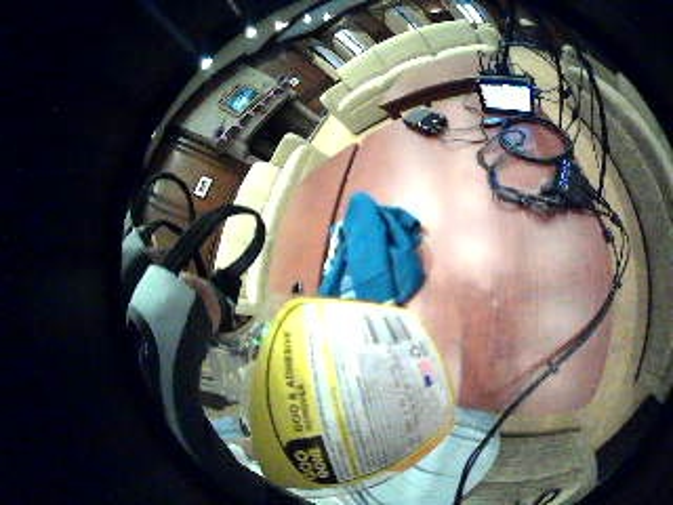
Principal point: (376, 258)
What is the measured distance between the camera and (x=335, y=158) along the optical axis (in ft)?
1.980

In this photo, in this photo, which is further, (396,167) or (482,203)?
(396,167)

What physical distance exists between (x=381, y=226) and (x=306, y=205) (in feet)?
1.795

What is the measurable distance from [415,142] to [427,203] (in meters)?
0.206

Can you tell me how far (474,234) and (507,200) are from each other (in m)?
0.079

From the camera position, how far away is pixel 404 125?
0.392 metres

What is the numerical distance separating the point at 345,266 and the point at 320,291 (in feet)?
0.276

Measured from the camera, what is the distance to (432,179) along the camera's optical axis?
29.7cm

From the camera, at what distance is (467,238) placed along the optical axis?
23.2cm

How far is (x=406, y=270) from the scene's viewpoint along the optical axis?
252mm

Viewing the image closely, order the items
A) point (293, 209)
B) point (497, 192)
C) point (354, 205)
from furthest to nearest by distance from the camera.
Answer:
point (293, 209) → point (354, 205) → point (497, 192)

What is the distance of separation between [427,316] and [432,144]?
379 millimetres

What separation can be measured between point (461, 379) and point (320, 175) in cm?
82.6

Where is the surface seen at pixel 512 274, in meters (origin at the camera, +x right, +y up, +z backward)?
(0.190, -0.023, -0.178)

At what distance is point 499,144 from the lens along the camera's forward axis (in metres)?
0.212

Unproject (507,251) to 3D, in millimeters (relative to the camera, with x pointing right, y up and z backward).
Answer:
(191, 10, -188)

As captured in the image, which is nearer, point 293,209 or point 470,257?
point 470,257

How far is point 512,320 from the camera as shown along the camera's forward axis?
16.3 centimetres

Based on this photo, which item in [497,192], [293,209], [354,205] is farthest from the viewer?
[293,209]

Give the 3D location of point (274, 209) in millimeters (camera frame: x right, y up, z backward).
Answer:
(-920, 442, -1244)

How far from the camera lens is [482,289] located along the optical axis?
200 mm

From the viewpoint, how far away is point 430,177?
0.988 ft

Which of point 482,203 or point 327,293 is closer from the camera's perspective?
point 482,203
